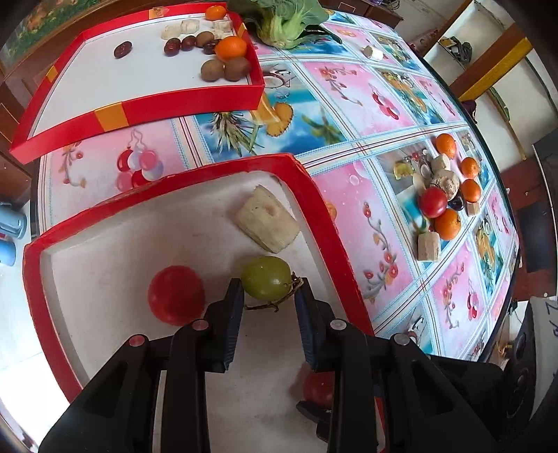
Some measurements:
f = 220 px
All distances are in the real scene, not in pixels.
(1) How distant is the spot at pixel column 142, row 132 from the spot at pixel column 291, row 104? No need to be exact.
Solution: 14 cm
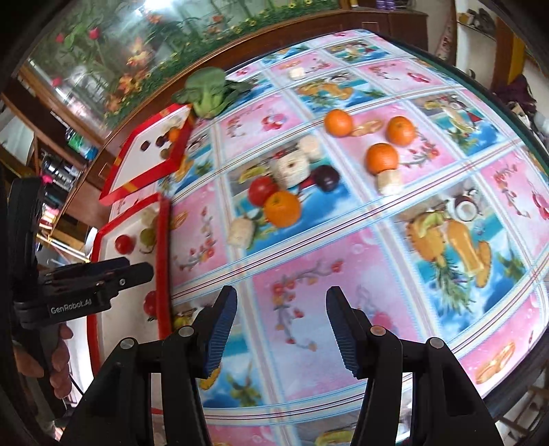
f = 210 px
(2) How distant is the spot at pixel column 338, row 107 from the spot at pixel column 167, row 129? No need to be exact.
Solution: 38 cm
